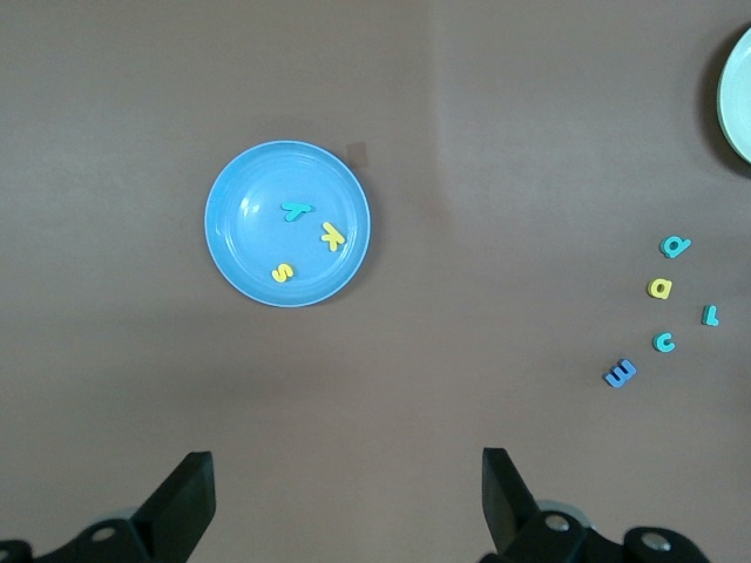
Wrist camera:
**Before I pick it up, is the blue plate at (241, 276) wider than 9 centimetres?**
Yes.

**Depth of the blue plate at (241, 276) from the viewer? Give it in cm. Number only.**
56.3

